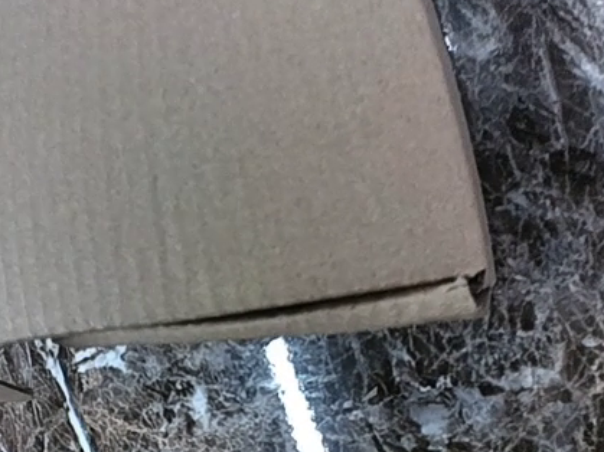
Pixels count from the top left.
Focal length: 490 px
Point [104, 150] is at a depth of 80 mm.
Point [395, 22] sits 79 mm from the camera.
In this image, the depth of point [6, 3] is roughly 87 mm.
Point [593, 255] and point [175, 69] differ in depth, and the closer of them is point [175, 69].
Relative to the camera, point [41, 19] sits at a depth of 85 mm.
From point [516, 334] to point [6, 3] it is 150 mm.
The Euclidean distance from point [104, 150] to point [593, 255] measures 120 mm.
